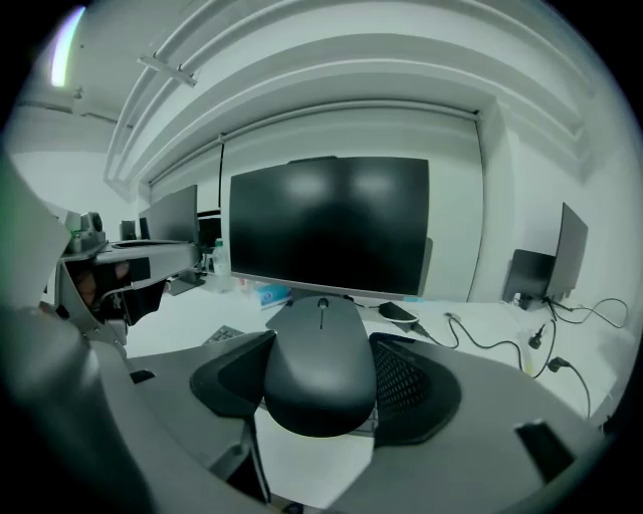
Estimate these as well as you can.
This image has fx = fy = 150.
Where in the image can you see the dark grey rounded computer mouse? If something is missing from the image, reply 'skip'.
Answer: (319,359)
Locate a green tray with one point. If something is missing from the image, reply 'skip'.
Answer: skip
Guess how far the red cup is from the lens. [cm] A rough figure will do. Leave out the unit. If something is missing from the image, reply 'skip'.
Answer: skip
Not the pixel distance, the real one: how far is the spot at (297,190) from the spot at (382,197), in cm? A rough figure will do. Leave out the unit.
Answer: 19
